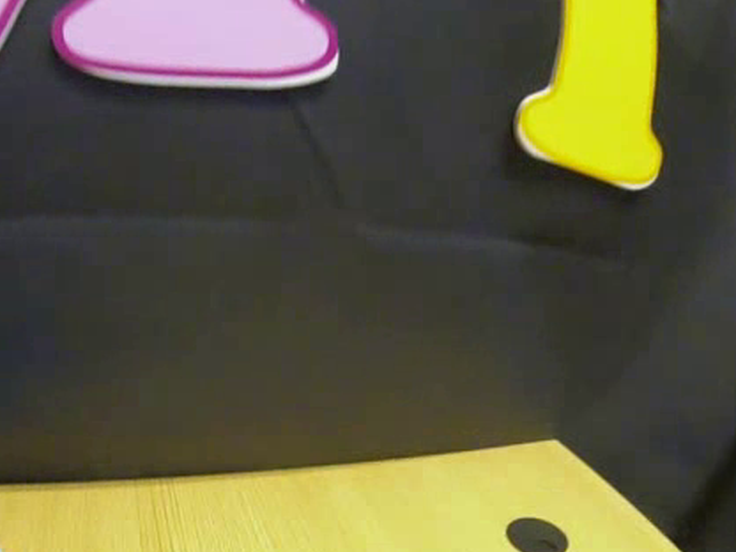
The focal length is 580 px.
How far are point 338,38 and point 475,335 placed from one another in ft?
0.85

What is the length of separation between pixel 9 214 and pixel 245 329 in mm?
164

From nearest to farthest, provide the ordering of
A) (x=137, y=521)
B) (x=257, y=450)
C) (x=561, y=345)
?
1. (x=137, y=521)
2. (x=257, y=450)
3. (x=561, y=345)

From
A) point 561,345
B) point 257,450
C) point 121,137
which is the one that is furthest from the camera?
point 561,345

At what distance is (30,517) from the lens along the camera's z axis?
31.1 centimetres

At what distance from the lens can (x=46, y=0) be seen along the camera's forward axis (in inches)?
8.87

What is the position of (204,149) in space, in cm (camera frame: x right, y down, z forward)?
(-8.2, -7.9, 29.5)

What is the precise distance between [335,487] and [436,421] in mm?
109

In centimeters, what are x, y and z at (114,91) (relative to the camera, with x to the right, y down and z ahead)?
(-11.6, -11.4, 26.0)

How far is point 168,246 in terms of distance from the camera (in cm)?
30.7

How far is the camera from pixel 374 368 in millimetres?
416

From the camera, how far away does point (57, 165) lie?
0.26 meters

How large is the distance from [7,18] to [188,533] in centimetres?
38.8

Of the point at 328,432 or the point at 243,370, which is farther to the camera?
the point at 328,432

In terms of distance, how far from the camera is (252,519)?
0.38 meters

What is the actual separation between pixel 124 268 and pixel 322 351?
15.1 cm

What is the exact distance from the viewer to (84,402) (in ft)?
1.06

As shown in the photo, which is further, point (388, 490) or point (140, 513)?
point (388, 490)

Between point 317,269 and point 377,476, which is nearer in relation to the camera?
point 317,269

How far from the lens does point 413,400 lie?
0.45 meters

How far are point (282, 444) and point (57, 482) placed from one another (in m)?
0.18

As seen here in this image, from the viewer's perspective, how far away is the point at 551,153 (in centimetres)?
40.6

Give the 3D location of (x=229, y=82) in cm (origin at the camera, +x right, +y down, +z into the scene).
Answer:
(-6.3, -12.0, 28.7)
